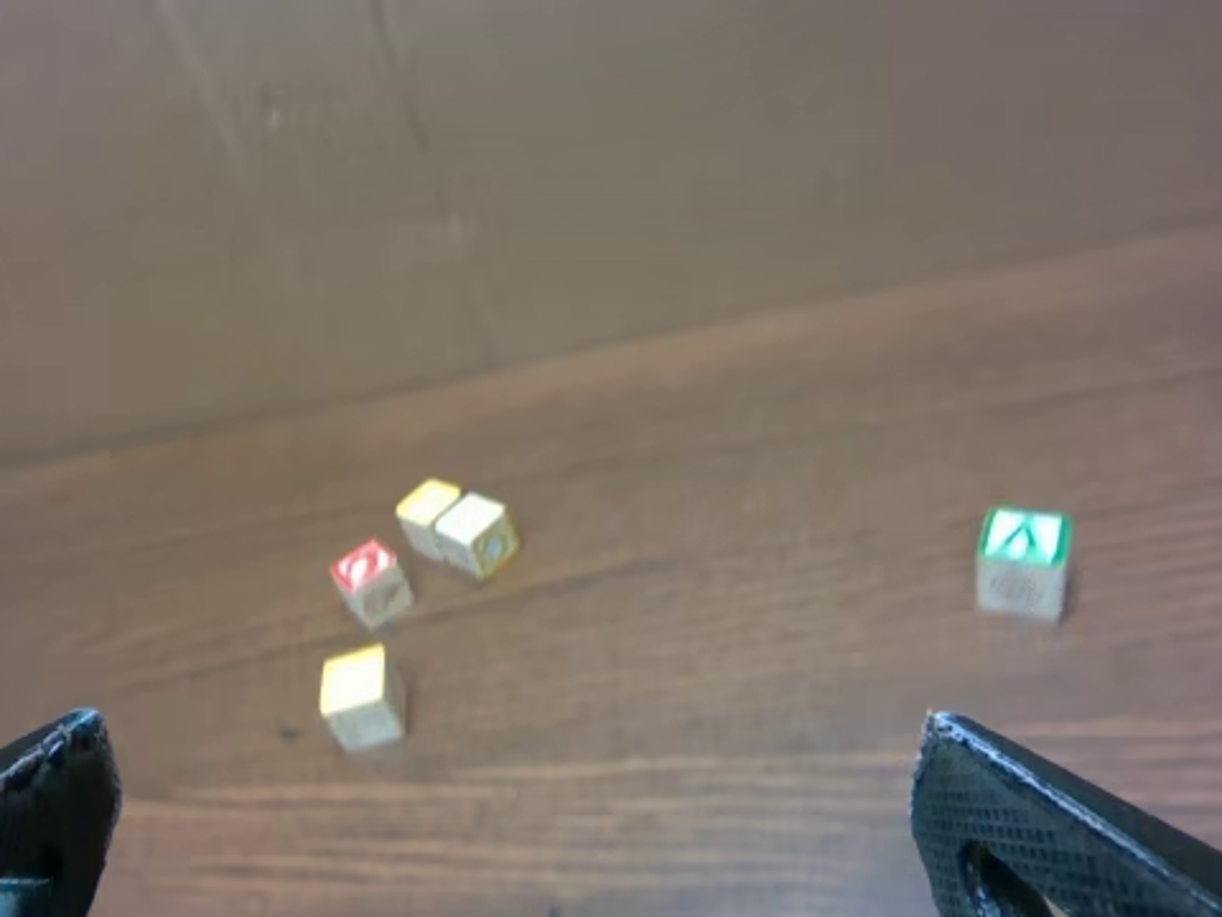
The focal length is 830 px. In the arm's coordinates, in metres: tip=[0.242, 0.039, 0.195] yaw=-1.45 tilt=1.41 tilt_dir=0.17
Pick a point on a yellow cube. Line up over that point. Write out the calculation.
Yellow cube: at (360, 694)
Where the gripper would land: below the picture
Error right in the picture: about -0.126 m
Error up in the picture: about 0.185 m
Picture right, in the arm's axes = (cos(yaw), sin(yaw)) = (cos(-1.45), sin(-1.45)) = (0.121, -0.993)
Picture up, in the arm's axes = (-sin(yaw), cos(yaw)) = (0.993, 0.121)
Move = error right * picture right + error up * picture up = -0.126 * (0.121, -0.993) + 0.185 * (0.993, 0.121) = (0.168, 0.148) m
Goal = tip + move = (0.242, 0.039) + (0.168, 0.148) = (0.410, 0.187) m
Distance to move = sqrt(0.168^2 + 0.148^2) = 0.224 m
Lined up before the move (within 0.02 m)? 0.224 >= 0.02, so no
